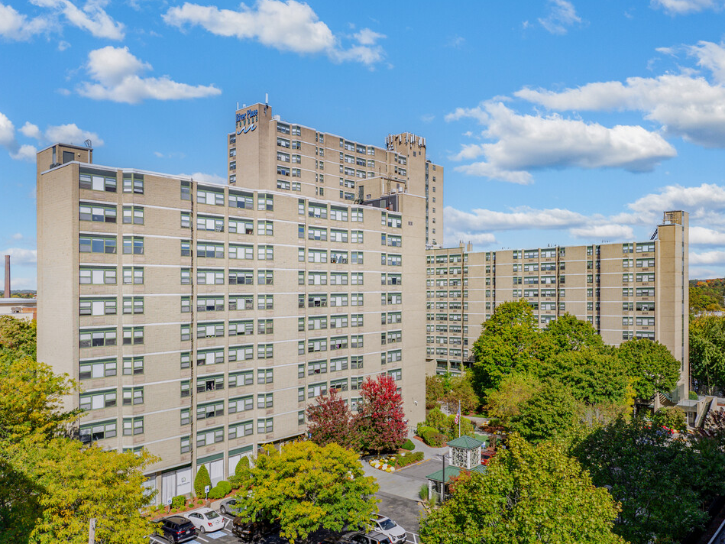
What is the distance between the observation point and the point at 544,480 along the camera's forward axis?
20267 millimetres

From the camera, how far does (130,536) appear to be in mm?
28000

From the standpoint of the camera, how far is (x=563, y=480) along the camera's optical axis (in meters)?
20.4

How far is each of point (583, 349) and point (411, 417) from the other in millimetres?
26073

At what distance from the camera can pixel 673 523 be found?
25.7m

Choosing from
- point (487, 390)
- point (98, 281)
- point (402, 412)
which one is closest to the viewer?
point (98, 281)

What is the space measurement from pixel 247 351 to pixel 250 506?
1892cm

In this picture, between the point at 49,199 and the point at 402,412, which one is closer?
the point at 49,199

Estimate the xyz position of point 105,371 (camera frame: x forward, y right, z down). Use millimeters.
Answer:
(43212, -21550, 8359)

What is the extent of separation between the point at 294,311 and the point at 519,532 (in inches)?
1539

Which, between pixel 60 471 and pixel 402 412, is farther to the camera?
pixel 402 412

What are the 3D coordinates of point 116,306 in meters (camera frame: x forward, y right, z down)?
(43.69, -20.83, 2.95)

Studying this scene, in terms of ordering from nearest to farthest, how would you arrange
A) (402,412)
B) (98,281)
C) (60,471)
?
(60,471) → (98,281) → (402,412)

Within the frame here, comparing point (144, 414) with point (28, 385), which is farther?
point (144, 414)

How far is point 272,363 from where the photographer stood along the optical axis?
175ft

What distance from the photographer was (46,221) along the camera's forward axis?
44.8 m

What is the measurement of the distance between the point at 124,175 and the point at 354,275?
2748 centimetres

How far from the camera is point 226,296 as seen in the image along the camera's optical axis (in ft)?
165

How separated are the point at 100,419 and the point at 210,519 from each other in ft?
40.2

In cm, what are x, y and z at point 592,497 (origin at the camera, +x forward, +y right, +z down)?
(2063, 937, 920)

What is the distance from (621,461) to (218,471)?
119 ft

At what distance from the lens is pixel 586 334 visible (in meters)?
76.4

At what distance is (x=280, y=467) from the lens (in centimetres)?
3491
